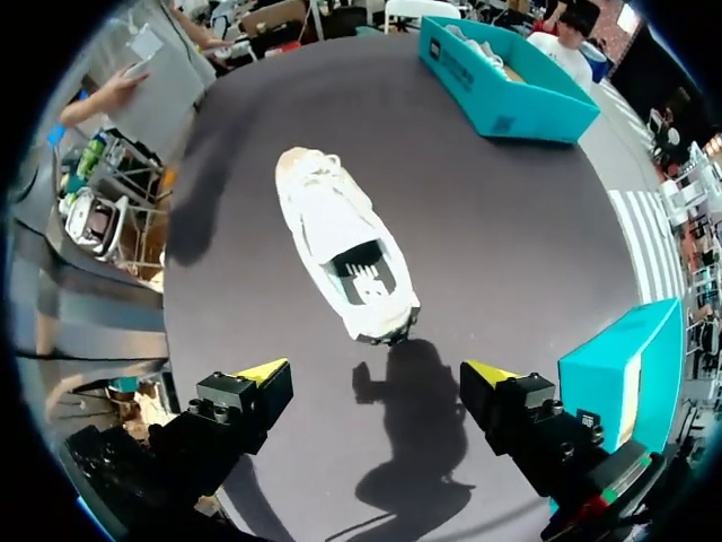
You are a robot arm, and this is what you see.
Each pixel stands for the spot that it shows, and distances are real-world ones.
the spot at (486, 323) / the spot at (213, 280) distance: 41.1cm
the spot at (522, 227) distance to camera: 32.0cm
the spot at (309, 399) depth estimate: 27.7cm
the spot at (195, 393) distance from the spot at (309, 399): 21.5cm
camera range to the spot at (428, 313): 29.8cm
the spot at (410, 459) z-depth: 25.6cm
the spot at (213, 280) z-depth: 31.2cm
